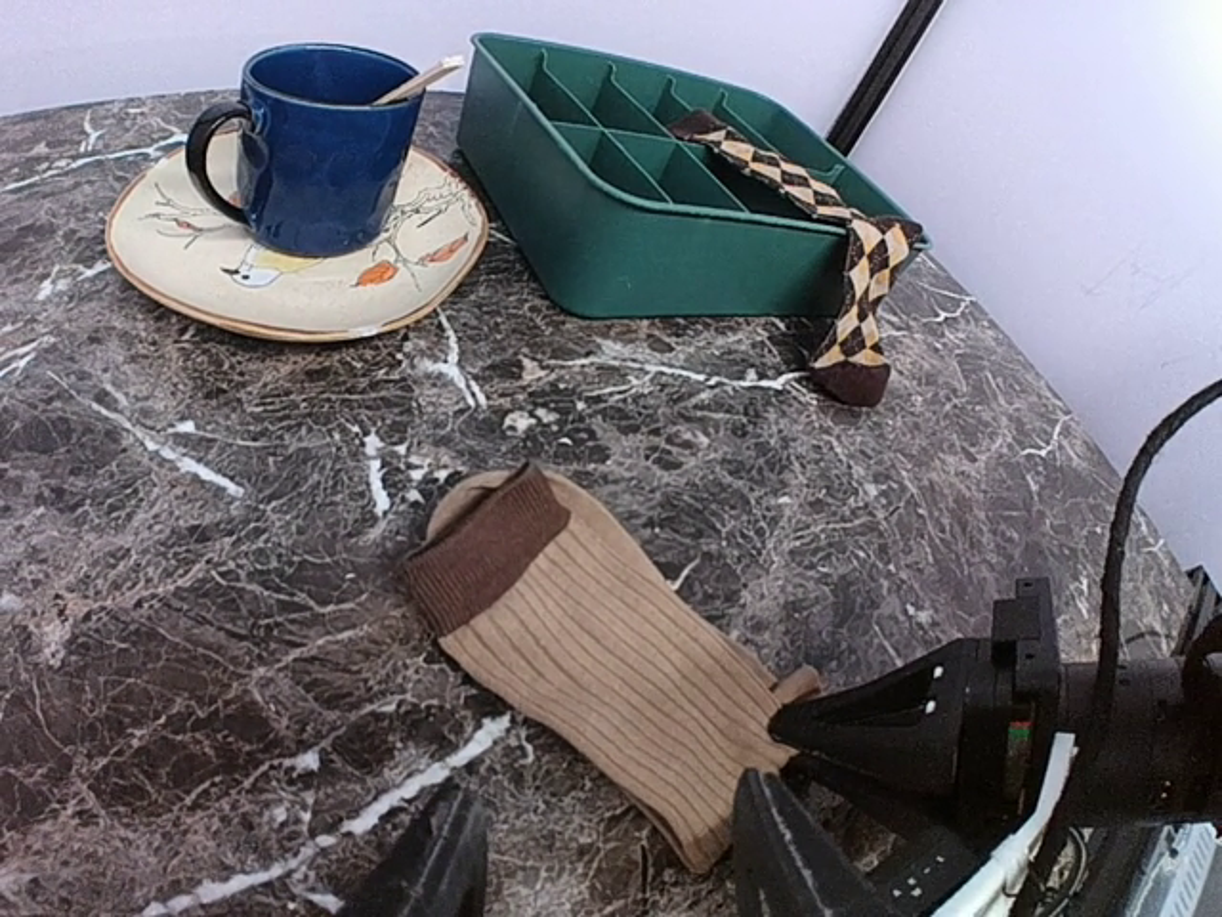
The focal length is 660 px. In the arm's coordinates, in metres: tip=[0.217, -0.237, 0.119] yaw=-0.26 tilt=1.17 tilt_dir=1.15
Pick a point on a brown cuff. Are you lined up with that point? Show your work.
Brown cuff: pixel (482, 554)
Where the gripper would land if lowered straight down: (476, 868)
Error right in the image ≈ -0.009 m
Error up in the image ≈ 0.104 m
Image right, in the arm's axes = (cos(yaw), sin(yaw)) = (cos(-0.26), sin(-0.26)) = (0.966, -0.257)
Image up, in the arm's axes = (-sin(yaw), cos(yaw)) = (0.257, 0.966)
Move = error right · image right + error up · image up = -0.009 · (0.966, -0.257) + 0.104 · (0.257, 0.966) = (0.018, 0.103) m
New position = tip + move = (0.217, -0.237) + (0.018, 0.103) = (0.235, -0.134) m
Distance to move = √(0.018² + 0.103²) = 0.105 m
Lined up (within 0.02 m)? 0.105 ≥ 0.02, so no
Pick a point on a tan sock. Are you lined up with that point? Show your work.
Tan sock: pixel (545, 600)
Where the gripper would land if lowered straight down: (476, 868)
Error right in the image ≈ 0.016 m
Error up in the image ≈ 0.093 m
Image right, in the arm's axes = (cos(yaw), sin(yaw)) = (cos(-0.26), sin(-0.26)) = (0.966, -0.257)
Image up, in the arm's axes = (-sin(yaw), cos(yaw)) = (0.257, 0.966)
Move = error right · image right + error up · image up = 0.016 · (0.966, -0.257) + 0.093 · (0.257, 0.966) = (0.039, 0.086) m
New position = tip + move = (0.217, -0.237) + (0.039, 0.086) = (0.256, -0.151) m
Distance to move = √(0.039² + 0.086²) = 0.094 m
Lined up (within 0.02 m)? 0.094 ≥ 0.02, so no
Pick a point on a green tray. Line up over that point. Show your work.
Green tray: pixel (634, 224)
Where the gripper would land if lowered straight down: (476, 868)
Error right in the image ≈ 0.032 m
Error up in the image ≈ 0.262 m
Image right, in the arm's axes = (cos(yaw), sin(yaw)) = (cos(-0.26), sin(-0.26)) = (0.966, -0.257)
Image up, in the arm's axes = (-sin(yaw), cos(yaw)) = (0.257, 0.966)
Move = error right · image right + error up · image up = 0.032 · (0.966, -0.257) + 0.262 · (0.257, 0.966) = (0.098, 0.245) m
New position = tip + move = (0.217, -0.237) + (0.098, 0.245) = (0.315, 0.008) m
Distance to move = √(0.098² + 0.245²) = 0.264 m
Lined up already (within 0.02 m)? 0.264 ≥ 0.02, so no
